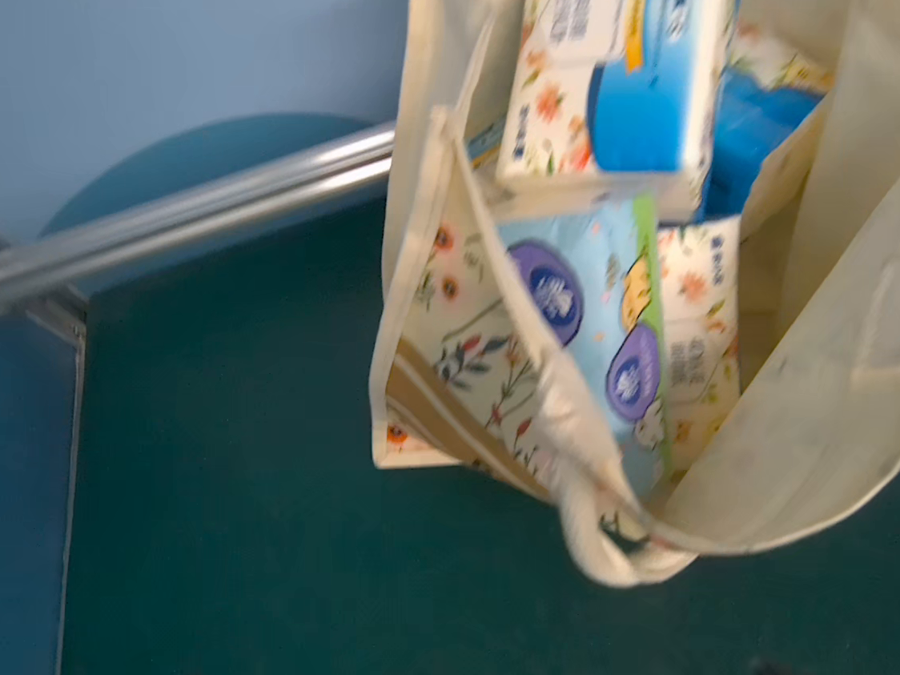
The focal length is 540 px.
Q1. how far is the pale blue pack seen at (582, 321) in front of gripper along the direction its pointing
A1. 12.8 cm

Q2. does the gripper need to shift right to line up with the pale blue pack seen at (582, 321)
True or false?
A2. True

